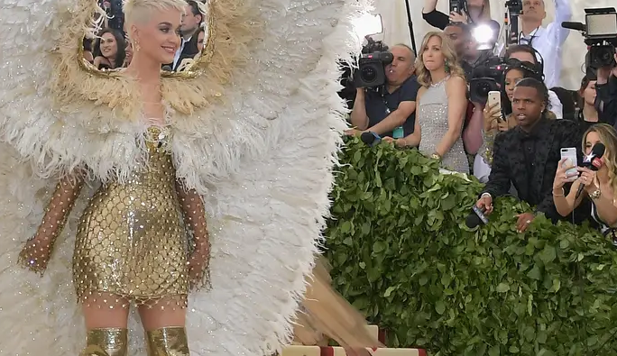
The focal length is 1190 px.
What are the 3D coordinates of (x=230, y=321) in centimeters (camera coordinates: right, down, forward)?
(-27, 50, 416)

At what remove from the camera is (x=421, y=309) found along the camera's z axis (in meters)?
6.38

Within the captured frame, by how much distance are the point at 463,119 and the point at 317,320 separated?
4.80ft

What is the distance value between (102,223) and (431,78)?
372 cm

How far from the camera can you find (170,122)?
12.6ft

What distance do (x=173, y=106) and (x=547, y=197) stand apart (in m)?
2.43

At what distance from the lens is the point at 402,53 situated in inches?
304

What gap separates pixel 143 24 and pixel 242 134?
0.48 meters

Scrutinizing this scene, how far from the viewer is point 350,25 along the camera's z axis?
3974mm

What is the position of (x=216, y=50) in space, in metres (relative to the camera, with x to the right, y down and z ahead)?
(-0.31, -0.43, 3.97)

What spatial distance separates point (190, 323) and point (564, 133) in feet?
8.11

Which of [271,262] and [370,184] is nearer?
[271,262]

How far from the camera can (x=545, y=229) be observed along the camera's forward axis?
18.1ft

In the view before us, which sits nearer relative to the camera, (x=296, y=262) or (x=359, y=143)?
(x=296, y=262)

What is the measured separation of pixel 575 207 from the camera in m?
5.59

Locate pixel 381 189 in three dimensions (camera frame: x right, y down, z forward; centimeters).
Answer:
(41, 7, 669)

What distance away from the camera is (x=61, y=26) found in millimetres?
3652

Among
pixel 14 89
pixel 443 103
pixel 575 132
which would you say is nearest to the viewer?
pixel 14 89

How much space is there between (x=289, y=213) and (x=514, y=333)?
6.51 ft

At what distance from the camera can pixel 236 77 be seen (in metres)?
3.97

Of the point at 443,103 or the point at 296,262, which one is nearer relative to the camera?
the point at 296,262

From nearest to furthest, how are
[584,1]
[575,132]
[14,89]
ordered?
[14,89] < [575,132] < [584,1]

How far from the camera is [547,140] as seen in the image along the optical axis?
5.84 meters
